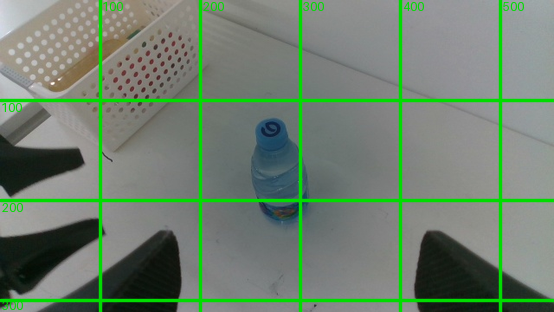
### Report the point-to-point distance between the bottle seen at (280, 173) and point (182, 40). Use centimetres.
about 31.5 centimeters

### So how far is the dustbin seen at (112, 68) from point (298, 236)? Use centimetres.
about 32.3 centimeters

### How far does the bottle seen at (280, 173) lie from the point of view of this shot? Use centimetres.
about 40.9 centimeters

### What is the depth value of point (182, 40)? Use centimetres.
about 60.6 centimeters

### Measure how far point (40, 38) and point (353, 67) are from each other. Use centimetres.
about 49.8 centimeters

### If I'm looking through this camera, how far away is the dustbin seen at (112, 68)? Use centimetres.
about 51.1 centimeters

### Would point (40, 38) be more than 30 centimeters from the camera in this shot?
yes

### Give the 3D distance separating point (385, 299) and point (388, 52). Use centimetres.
about 36.9 centimeters

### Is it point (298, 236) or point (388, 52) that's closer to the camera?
point (298, 236)

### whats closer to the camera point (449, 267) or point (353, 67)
point (449, 267)

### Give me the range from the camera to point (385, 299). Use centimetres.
about 45.2 centimeters

